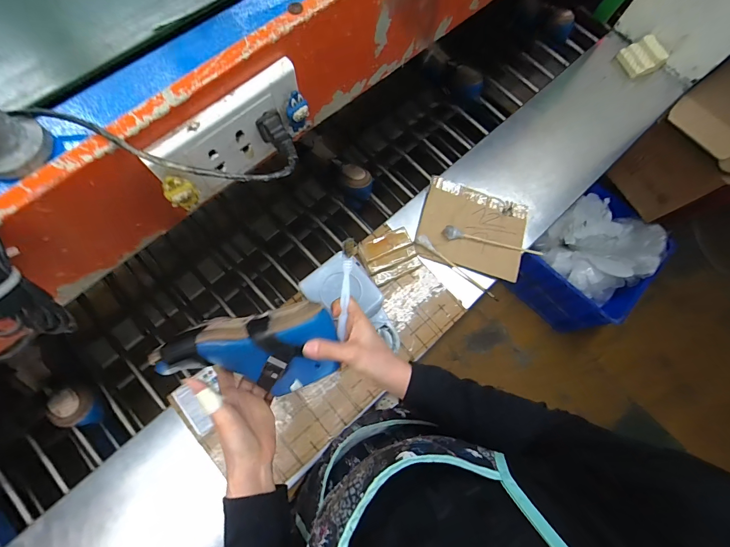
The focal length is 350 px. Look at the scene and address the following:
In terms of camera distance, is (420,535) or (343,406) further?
(343,406)

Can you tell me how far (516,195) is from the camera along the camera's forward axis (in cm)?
75.0

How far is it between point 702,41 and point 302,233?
1.06m

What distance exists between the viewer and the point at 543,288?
1.37m

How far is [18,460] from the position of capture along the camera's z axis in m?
0.61

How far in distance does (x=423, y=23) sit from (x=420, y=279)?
1.389 ft

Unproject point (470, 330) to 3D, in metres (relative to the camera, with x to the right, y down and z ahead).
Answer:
(0.452, 0.245, 1.487)

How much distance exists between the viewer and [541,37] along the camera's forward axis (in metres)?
0.91

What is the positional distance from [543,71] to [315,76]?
0.88 m

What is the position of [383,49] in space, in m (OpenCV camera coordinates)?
(0.017, -0.201, 0.311)

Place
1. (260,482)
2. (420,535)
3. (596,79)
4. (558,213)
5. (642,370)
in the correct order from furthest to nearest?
1. (642,370)
2. (596,79)
3. (558,213)
4. (260,482)
5. (420,535)

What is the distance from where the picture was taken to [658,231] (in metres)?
1.25

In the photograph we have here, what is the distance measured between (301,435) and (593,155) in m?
0.83

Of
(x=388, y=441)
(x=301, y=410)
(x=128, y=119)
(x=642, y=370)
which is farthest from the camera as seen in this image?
(x=642, y=370)

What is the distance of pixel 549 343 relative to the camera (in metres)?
1.50

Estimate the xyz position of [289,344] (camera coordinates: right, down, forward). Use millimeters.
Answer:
(-84, 79, 386)

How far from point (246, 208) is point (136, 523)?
76.0 cm

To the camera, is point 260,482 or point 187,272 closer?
point 260,482

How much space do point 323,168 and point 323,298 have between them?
32.8cm

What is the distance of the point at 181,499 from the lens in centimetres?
56.4

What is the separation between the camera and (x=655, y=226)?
1265 millimetres

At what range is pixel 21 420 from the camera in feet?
2.04

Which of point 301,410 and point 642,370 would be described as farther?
point 642,370
